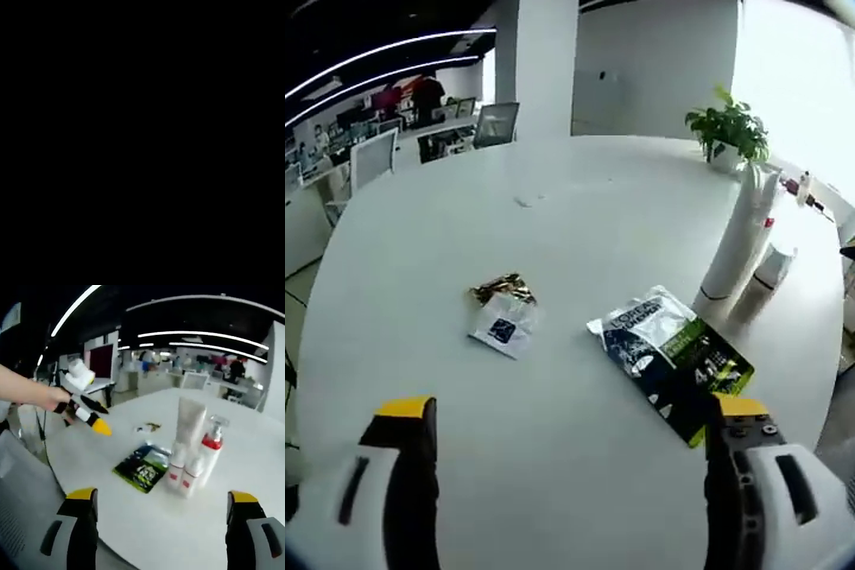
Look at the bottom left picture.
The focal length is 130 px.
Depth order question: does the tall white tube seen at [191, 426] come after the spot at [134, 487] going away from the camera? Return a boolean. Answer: false
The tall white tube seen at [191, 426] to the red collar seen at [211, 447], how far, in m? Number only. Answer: 0.052
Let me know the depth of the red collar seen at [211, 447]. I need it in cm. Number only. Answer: 18.9
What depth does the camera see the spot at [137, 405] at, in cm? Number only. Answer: 72.3
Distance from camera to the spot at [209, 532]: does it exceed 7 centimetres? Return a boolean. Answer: true
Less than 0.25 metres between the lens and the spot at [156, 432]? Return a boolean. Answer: false
